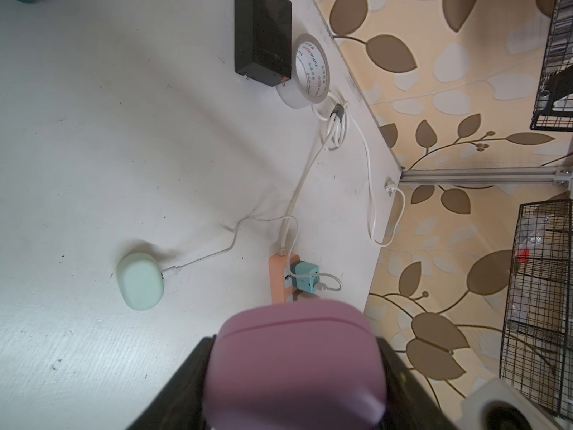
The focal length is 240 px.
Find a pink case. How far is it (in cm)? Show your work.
Location: (295, 369)
Endpoints: (208, 365), (382, 365)
Size in the image = 382 - 208 = 174 px
True size ≈ 5.2 cm
Distance from the camera = focal length * true size / size in the image = 240 * 5.2 / 174 = 7.2 cm
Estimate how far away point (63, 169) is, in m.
0.227
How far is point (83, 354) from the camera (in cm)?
24.9
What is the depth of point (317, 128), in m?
0.483
